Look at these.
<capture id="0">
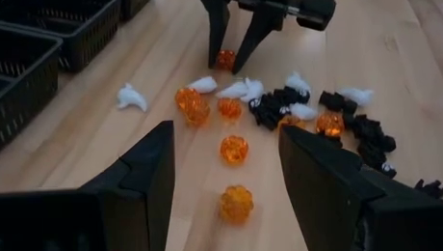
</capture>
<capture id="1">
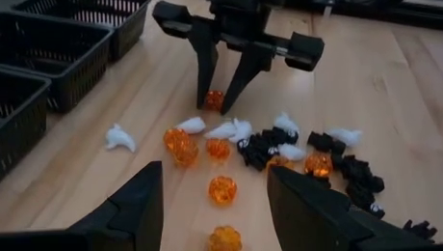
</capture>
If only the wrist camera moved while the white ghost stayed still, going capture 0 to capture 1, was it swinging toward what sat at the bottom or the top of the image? the top
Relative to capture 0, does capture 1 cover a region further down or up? up
